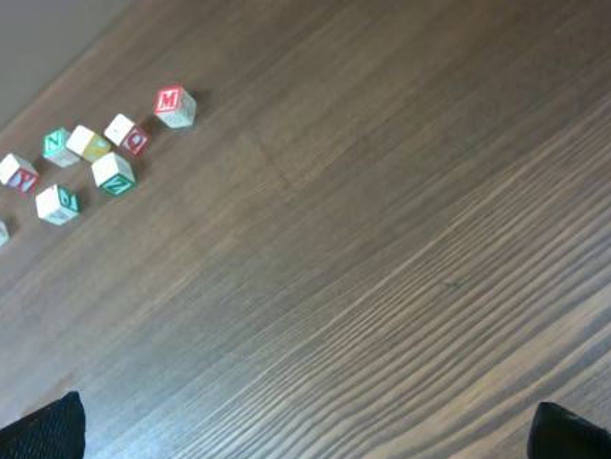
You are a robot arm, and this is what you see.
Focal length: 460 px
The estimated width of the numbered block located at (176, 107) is 4.1 cm.
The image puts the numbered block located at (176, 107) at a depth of 48.2 cm.
